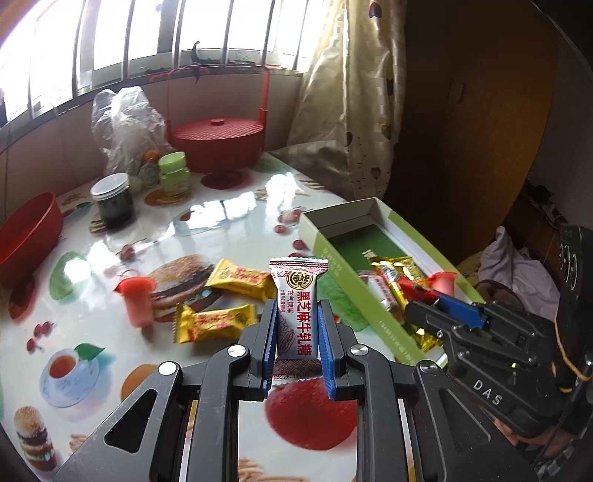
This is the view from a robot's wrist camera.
Compute the depth of the printed tabletop located at 222,222 in camera coordinates.
A. 21.3 cm
B. 31.6 cm
B
what is distance of the pink jelly cup located at 136,300 to the camera
A. 6.6 cm
B. 10.7 cm
C. 17.5 cm
C
Please tell me the depth of the point at 461,125 as seen from the camera.
A. 88.6 cm
B. 59.8 cm
B
Would you say the point at 254,222 or the point at 481,284 is farther from the camera?
A. the point at 254,222
B. the point at 481,284
B
Would the point at 122,389 be farther from the viewpoint than the point at 441,351?
A. No
B. Yes
A
Would you say the point at 308,353 or the point at 339,422 is farther from the camera?
A. the point at 308,353
B. the point at 339,422
B
